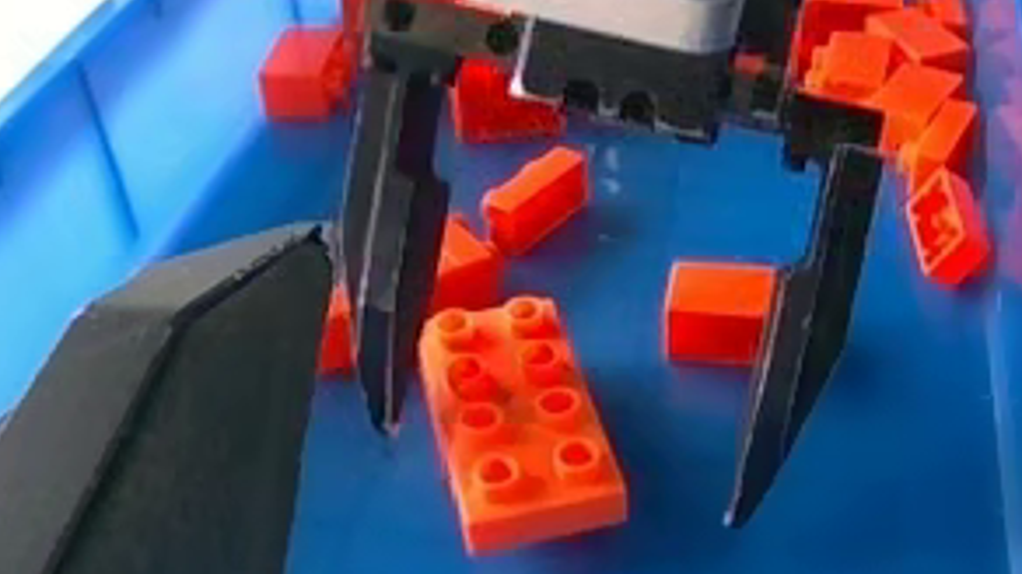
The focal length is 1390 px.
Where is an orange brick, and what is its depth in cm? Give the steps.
Location: (512, 428)
Opposite edges: (440, 443), (592, 402)
Span in pixels = sqrt((592 - 440)^2 + (443 - 402)^2) = 157 px
True span: about 3.0 cm
Distance from the camera = focal length * true span / span in pixels = 1390 * 3.0 / 157 = 26.6 cm
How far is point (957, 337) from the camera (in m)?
0.314
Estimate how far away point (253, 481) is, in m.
0.085
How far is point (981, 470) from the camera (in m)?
0.280
